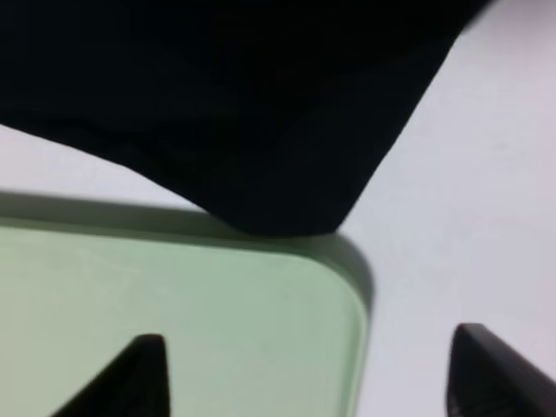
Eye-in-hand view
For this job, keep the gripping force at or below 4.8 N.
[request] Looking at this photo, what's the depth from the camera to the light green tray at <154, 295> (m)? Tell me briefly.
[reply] The depth of the light green tray at <154, 295> is 0.273m.
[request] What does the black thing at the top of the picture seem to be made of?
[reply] Fabric, by the look of it
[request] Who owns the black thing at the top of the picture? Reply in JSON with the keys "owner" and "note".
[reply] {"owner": null, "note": "The photo doesn't show who owns it."}
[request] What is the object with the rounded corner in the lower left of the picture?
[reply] A light green tray
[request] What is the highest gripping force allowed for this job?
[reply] The highest gripping force allowed is 4.8 N.
